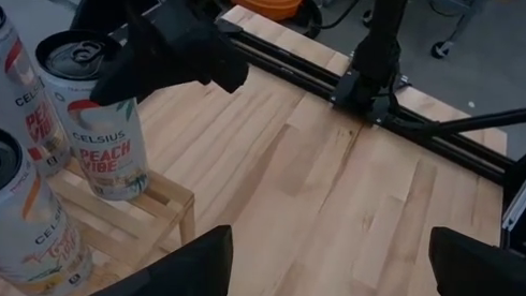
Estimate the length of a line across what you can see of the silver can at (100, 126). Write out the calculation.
Actual size ≈ 15.5 cm
Edge pixels: (72, 30), (122, 200)
Size in pixels = √((122 - 72)² + (200 - 30)²) = 177 px
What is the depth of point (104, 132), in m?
0.259
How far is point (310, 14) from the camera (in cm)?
251.5
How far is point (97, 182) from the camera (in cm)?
30.9
